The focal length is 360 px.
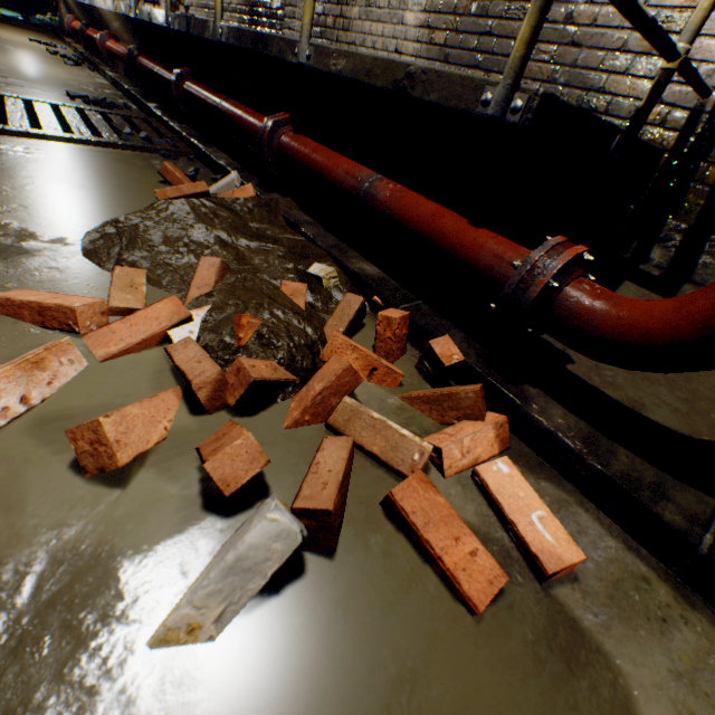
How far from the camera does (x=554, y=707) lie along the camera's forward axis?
71cm

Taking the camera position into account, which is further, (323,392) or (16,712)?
(323,392)

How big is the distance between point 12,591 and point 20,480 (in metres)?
0.24

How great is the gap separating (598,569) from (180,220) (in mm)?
2095

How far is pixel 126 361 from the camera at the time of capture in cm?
115

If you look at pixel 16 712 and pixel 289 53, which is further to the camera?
pixel 289 53

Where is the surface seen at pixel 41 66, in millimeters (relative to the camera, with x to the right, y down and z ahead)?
(-4680, -4315, 5301)

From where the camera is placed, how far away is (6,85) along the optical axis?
12.4 ft

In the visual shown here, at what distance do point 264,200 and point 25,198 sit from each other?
124 centimetres

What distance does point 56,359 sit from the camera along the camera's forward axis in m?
1.02

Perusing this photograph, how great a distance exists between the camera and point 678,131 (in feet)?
6.10

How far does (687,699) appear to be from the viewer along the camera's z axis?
30.5 inches

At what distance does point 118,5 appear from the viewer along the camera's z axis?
14.9 ft

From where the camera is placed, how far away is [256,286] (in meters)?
1.44

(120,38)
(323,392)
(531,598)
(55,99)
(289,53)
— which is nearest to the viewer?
(531,598)

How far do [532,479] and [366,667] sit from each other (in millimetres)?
761

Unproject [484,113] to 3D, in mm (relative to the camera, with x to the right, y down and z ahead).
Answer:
(436, -839, 1229)

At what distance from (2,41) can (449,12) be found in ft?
27.9

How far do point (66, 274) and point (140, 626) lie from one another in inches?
54.1

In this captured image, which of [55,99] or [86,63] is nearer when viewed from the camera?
[55,99]

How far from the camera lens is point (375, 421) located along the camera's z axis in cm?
110

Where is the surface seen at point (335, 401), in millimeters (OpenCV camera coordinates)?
(-70, 142, 1152)

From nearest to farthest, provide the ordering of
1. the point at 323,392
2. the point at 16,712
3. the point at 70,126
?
the point at 16,712, the point at 323,392, the point at 70,126
